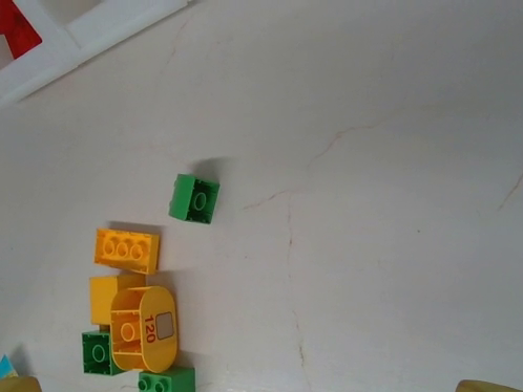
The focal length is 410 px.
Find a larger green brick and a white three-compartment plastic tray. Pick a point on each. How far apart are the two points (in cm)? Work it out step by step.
Larger green brick: at (98, 358), depth ≈ 31.3 cm
White three-compartment plastic tray: at (77, 30), depth ≈ 33.0 cm
Offset across the image ≈ 26.1 cm
Depth offset = 33.0 − 31.3 = 1.7 cm
Total distance = √(offset across the image² + depth offset²) = √(26.1² + 1.7²) = 26.2 cm
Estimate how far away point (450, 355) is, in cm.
22.8
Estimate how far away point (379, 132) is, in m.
0.251
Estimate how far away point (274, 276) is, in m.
0.284
